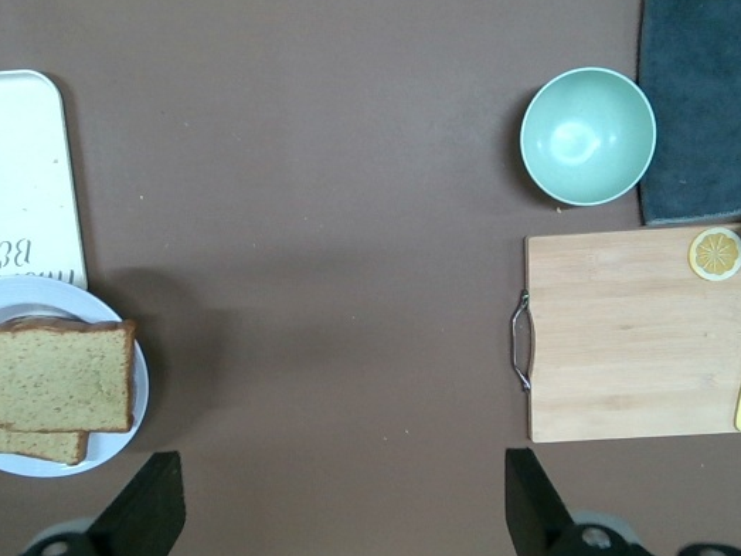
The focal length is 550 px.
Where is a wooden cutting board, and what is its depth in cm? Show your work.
Pixel: (634, 335)
Edge pixels: (672, 229), (682, 434)
Size in the image = sqrt((682 - 672)^2 + (434 - 229)^2) = 205 px
Physical size: about 23.6 cm
Depth = focal length * physical size / size in the image = 550 * 23.6 / 205 = 63.3 cm
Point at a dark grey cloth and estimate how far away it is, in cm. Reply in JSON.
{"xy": [697, 101], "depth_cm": 57.8}
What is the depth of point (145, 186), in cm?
60.1
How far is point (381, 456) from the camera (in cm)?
64.0
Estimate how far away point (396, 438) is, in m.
0.637
